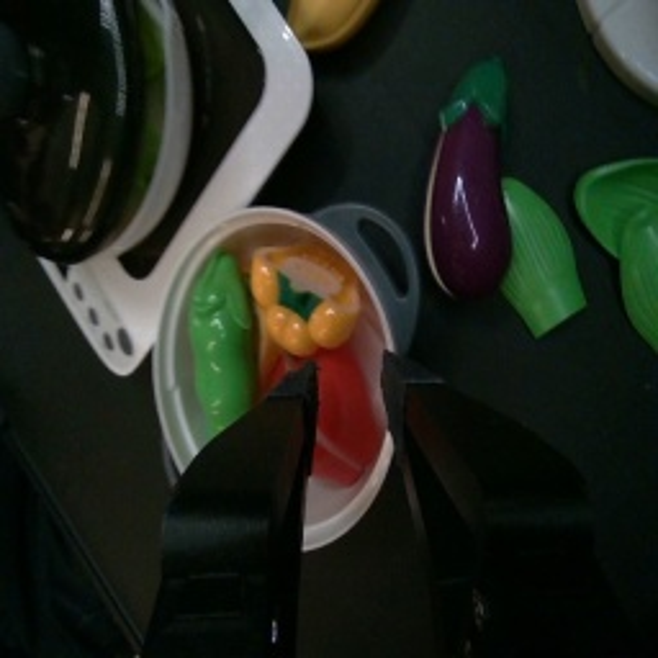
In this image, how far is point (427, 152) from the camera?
207 millimetres

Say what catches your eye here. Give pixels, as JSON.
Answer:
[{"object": "green ridged pea pod", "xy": [222, 348]}, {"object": "white bowl", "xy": [381, 258]}, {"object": "yellow-orange pepper", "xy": [299, 304]}, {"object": "purple eggplant", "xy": [466, 201]}]
